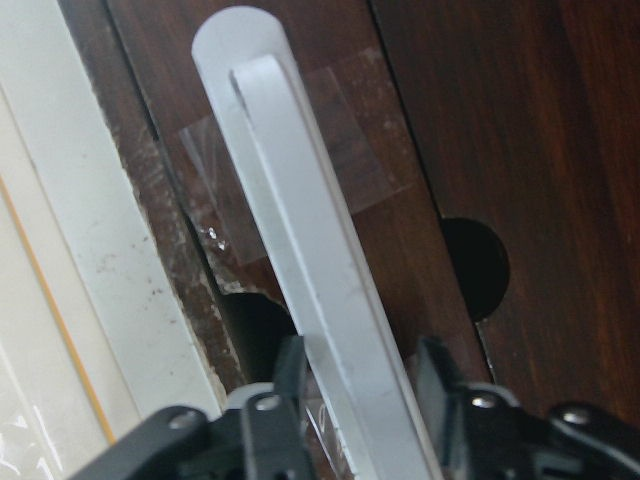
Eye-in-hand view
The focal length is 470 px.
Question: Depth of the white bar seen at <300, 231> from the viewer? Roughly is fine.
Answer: approximately 5 inches

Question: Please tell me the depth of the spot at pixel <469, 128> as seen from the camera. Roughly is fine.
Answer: approximately 6 inches

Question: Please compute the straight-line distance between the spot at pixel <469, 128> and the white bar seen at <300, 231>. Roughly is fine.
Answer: approximately 3 inches

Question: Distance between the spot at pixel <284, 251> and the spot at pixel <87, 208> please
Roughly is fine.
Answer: approximately 3 inches

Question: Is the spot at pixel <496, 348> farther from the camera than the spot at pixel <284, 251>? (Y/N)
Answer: Y

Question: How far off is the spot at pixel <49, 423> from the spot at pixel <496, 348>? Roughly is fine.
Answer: approximately 6 inches

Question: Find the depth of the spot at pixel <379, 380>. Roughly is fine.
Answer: approximately 5 inches

